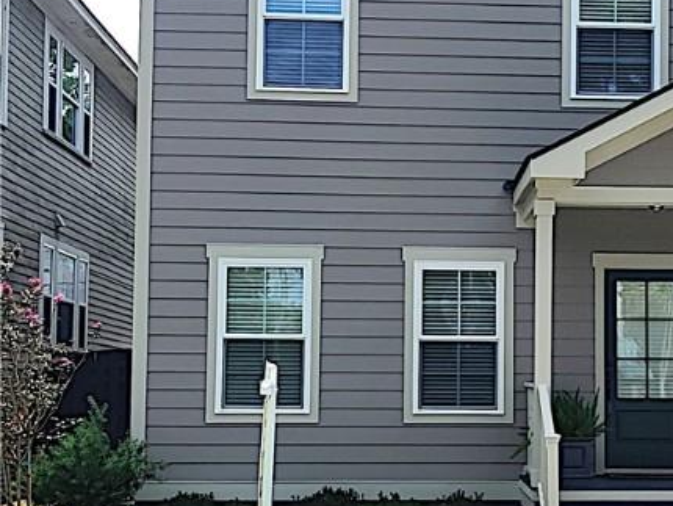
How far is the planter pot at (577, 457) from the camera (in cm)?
1318.8
